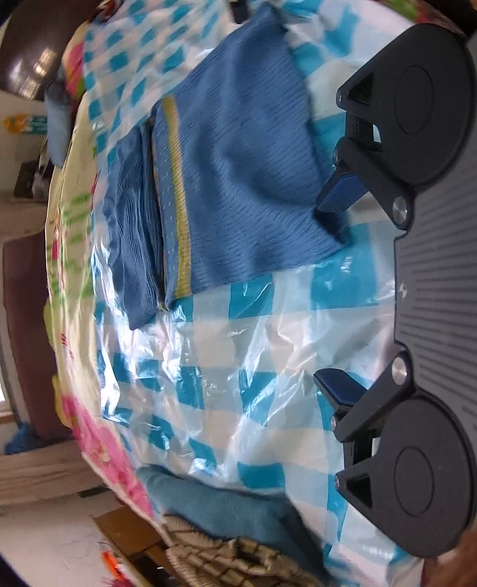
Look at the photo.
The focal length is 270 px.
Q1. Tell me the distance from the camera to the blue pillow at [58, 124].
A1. approximately 64.9 cm

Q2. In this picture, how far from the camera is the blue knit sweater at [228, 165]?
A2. approximately 25.2 cm

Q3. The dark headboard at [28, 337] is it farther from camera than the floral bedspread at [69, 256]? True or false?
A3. true

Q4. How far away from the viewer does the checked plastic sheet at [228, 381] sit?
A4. approximately 28.5 cm

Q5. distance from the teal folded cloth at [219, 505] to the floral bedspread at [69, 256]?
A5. approximately 67.1 cm

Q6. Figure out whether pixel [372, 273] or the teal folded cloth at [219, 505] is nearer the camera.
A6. pixel [372, 273]

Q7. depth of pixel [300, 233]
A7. approximately 20.1 cm

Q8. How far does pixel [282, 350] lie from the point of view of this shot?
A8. approximately 23.4 cm

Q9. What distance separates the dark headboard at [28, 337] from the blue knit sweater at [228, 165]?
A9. approximately 206.9 cm

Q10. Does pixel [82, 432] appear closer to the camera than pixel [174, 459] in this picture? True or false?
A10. false

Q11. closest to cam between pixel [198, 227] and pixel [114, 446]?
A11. pixel [198, 227]

